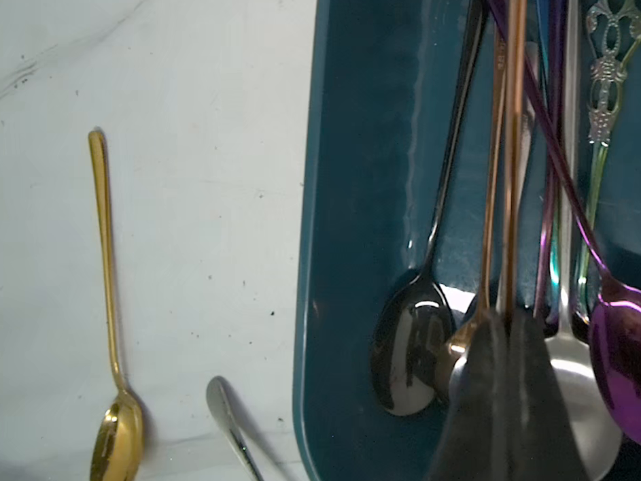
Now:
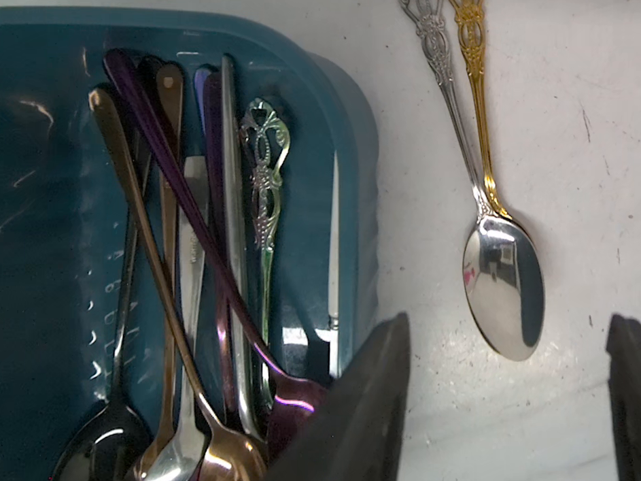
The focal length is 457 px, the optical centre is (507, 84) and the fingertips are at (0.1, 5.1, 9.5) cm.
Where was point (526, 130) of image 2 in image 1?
out of view
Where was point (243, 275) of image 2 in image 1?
[576, 164]
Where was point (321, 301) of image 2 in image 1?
out of view
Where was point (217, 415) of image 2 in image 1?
[530, 307]
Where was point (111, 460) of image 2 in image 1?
[425, 328]
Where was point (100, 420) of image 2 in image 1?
[411, 289]
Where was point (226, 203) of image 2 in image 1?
[566, 87]
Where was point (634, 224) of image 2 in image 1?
out of view
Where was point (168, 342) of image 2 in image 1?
[489, 220]
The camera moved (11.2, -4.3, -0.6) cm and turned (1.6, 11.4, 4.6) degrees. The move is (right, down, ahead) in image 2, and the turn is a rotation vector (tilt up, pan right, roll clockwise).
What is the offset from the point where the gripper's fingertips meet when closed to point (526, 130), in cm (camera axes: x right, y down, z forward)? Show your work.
Match in image 1: out of view, so can't triangulate
Estimated depth ≈ 21.0 cm
Right of the camera = (x - centre x) · depth / focal length = (526 - 507) · 21.0 / 457 = 0.9 cm
Down from the camera = (y - centre y) · depth / focal length = (130 - 84) · 21.0 / 457 = 2.1 cm
Offset = (right, down, depth) - fingertips = (0.9, 2.1, 21.0) - (0.1, 5.1, 9.5) = (0.8, -3.0, 11.5) cm
Between the fingers? no
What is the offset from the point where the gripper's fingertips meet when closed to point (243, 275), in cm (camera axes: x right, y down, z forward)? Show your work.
Match in image 1: (576, 164)
Lens distortion: small
Corrected for the turn = (576, 164) rotated by (-1.6, -11.4, -4.6) degrees = (491, 174)
Shift in x = 491 - 243 = 248 px
Pixels from centre = 491 - 507 = -16 px
Depth = (focal length · move right - pixels from centre · move ahead) / shift = (457 · 11.2 - (-16) · (-0.6)) / 248 = (5118.4 - 9.6) / 248 = 5108.8 / 248 = 20.6 cm
Right of the camera ≈ -11.9 cm
Down from the camera ≈ 8.0 cm
Offset = (right, down, depth) - fingertips = (-11.9, 8.0, 20.6) - (0.1, 5.1, 9.5) = (-12.0, 2.9, 11.1) cm
Between the fingers? no
